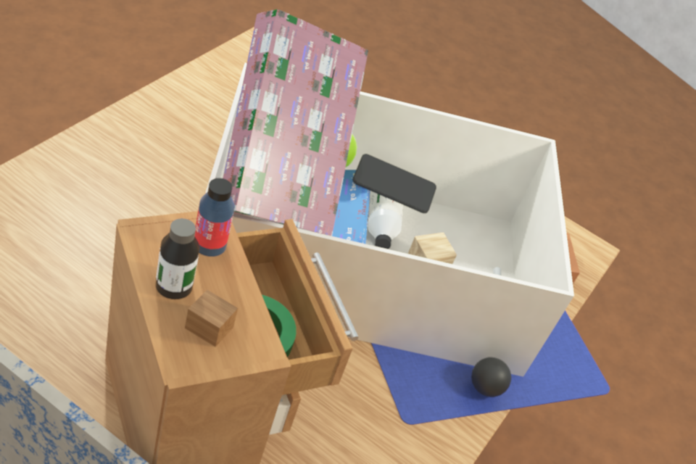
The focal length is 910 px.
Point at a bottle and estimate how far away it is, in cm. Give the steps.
Pixel: (214, 217)
Endpoints: (197, 213), (231, 220)
Apparent span = √((231 − 197)² + (220 − 213)²) = 35 px
Actual span ≈ 4.4 cm
Depth = focal length × actual span ÷ apparent span = 910 × 4.4 ÷ 35 = 114.4 cm
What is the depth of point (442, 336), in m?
1.539
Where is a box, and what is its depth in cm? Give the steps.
Pixel: (293, 122)
Endpoints: (274, 221), (314, 26)
Apparent span = √((314 − 274)² + (221 − 26)²) = 199 px
Actual span ≈ 31.3 cm
Depth = focal length × actual span ÷ apparent span = 910 × 31.3 ÷ 199 = 143.1 cm
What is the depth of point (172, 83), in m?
1.939
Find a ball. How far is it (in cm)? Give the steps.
Pixel: (491, 377)
Endpoints: (473, 368), (509, 386)
Apparent span = √((509 − 473)² + (386 − 368)²) = 40 px
Actual span ≈ 6.5 cm
Depth = focal length × actual span ÷ apparent span = 910 × 6.5 ÷ 40 = 147.9 cm
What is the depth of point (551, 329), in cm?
150.2
